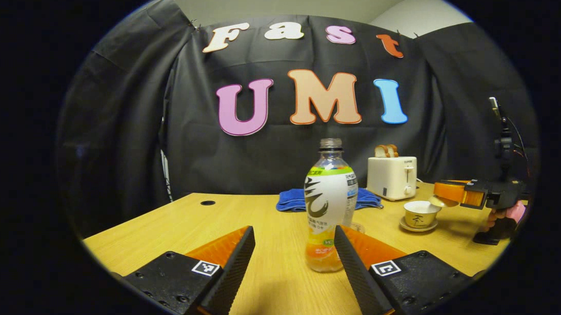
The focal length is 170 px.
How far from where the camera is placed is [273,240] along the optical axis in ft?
0.980

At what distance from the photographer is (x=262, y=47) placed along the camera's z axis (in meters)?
0.754

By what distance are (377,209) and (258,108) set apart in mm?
705

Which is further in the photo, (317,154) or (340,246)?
(317,154)

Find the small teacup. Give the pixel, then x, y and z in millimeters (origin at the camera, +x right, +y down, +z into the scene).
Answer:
(421, 214), at (268, 129, 212)

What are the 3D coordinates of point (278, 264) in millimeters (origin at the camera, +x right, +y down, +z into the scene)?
(-8, 195, 211)

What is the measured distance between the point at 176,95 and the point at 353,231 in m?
0.997

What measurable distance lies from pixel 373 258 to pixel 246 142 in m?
0.774

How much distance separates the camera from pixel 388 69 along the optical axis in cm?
70.7

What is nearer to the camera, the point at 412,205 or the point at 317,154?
the point at 412,205

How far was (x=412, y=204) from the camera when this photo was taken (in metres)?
0.264

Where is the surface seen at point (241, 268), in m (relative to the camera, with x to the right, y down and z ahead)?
(-0.031, 0.092, 0.092)

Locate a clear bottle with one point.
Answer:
(329, 204)

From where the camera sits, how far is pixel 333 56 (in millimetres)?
728

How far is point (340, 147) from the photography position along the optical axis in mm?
186

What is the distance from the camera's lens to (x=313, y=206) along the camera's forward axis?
6.63 inches

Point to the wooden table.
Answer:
[276, 297]

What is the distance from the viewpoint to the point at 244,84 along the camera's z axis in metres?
0.774

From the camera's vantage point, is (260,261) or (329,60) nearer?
(260,261)

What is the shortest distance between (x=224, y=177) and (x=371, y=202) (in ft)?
2.203
